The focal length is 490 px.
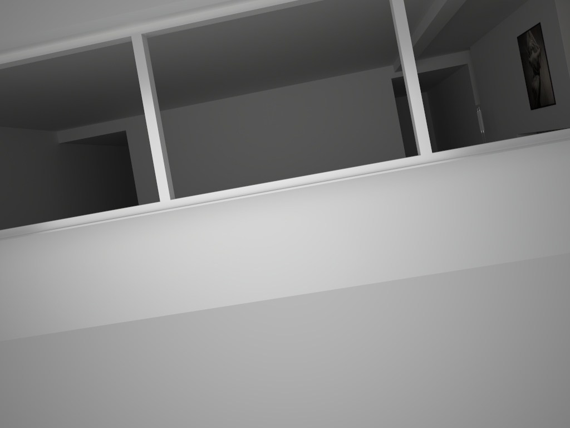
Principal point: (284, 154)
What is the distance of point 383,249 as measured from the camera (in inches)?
151

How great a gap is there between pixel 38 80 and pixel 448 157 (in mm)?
4643

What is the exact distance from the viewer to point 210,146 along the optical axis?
945 centimetres

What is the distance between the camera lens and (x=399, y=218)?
3820 mm

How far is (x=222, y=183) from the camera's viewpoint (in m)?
9.42

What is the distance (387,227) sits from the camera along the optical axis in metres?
3.83

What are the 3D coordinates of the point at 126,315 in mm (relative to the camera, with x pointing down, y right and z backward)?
(1322, -1305, -4038)

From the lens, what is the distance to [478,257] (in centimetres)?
376

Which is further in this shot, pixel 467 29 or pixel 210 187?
pixel 210 187

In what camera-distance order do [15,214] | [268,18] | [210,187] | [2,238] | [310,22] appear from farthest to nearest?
1. [210,187]
2. [15,214]
3. [310,22]
4. [268,18]
5. [2,238]

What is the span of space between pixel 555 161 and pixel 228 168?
256 inches

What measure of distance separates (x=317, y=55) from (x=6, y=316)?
194 inches

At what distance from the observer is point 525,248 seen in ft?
12.2

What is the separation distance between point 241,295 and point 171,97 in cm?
505

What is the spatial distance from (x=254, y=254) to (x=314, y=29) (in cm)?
285

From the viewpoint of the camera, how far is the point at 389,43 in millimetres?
7142

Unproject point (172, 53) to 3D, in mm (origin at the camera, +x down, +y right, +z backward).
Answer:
(-1147, -1271, -5554)

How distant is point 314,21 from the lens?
529 cm

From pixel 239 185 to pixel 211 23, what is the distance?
5.86 metres

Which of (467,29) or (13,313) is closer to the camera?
(13,313)

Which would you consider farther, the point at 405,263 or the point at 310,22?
the point at 310,22

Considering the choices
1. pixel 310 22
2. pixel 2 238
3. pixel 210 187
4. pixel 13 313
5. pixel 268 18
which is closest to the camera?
pixel 2 238

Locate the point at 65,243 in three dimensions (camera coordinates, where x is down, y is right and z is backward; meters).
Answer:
(0.74, -1.83, -4.09)
